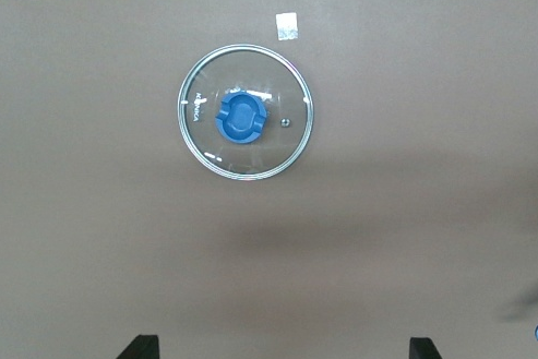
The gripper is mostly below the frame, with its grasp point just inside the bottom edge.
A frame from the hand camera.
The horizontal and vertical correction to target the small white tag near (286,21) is 2.3cm to the left and 23.1cm up.
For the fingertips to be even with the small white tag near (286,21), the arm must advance 37.5cm.
